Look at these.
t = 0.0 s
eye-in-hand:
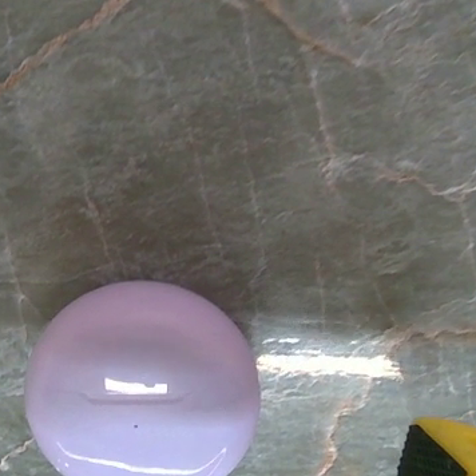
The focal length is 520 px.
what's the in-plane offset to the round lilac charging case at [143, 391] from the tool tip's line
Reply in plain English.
Approximately 0.3 inches to the left and 0.1 inches up.
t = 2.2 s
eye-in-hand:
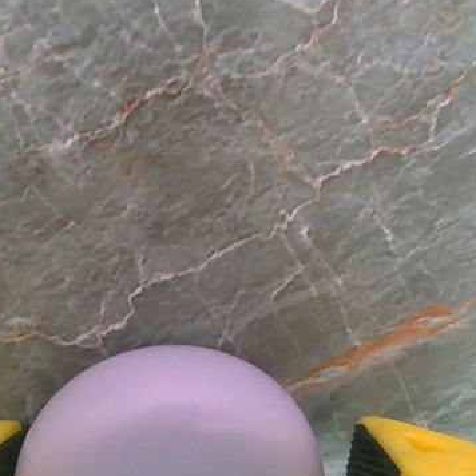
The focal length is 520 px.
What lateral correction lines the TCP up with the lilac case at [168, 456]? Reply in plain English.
Something like 0.1 inches to the left.
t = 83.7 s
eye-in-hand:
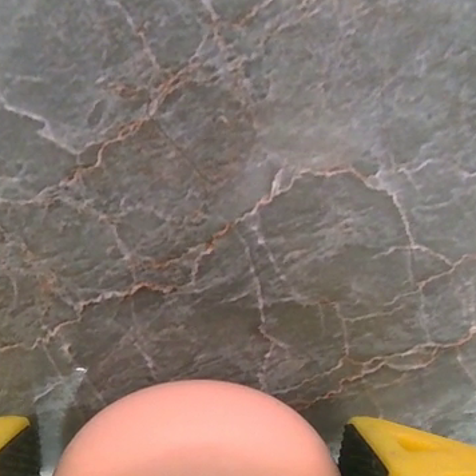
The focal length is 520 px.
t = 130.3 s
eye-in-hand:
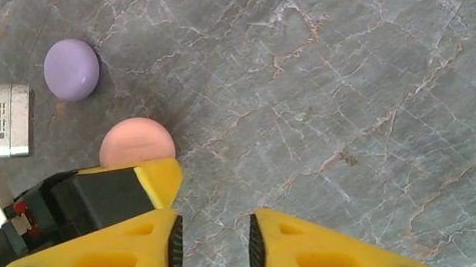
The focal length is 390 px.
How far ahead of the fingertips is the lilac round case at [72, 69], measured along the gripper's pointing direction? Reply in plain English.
It's 8.1 inches.
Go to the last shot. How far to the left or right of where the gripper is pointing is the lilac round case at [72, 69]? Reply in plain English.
It's 4.3 inches to the left.
